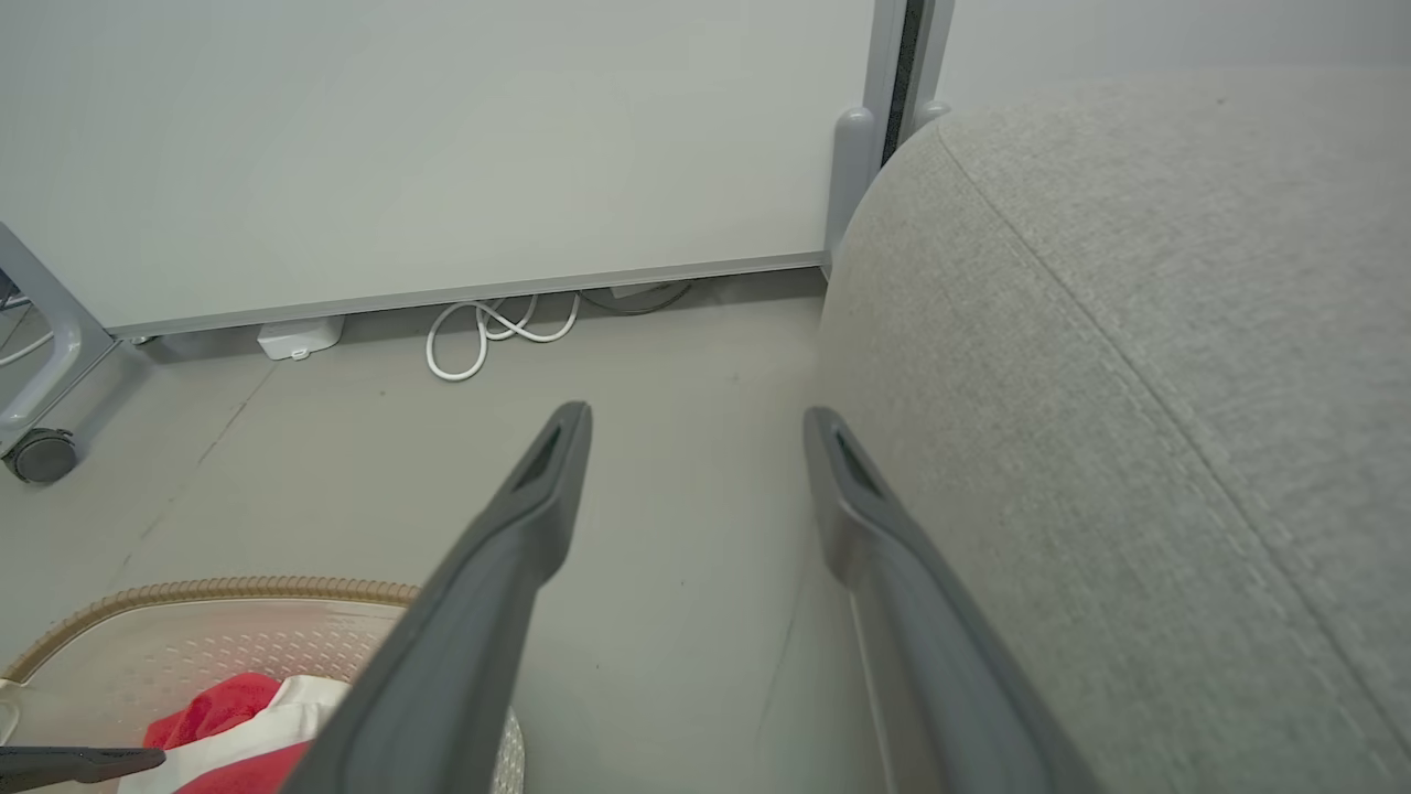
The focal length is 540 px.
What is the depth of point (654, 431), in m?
0.579
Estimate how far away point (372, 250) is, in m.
0.611
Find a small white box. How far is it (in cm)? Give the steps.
Position in the image: (295, 338)
Opposite edges: (261, 344), (339, 335)
Span in the image = √((339 - 261)² + (344 - 335)²) = 79 px
Real span ≈ 9.8 cm
Depth = focal length · real span / span in the image = 540 · 9.8 / 79 = 67.0 cm
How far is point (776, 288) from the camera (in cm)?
73.7
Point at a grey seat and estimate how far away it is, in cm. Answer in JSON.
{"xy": [1115, 378], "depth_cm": 14.0}
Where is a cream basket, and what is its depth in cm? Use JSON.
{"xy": [163, 637], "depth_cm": 32.6}
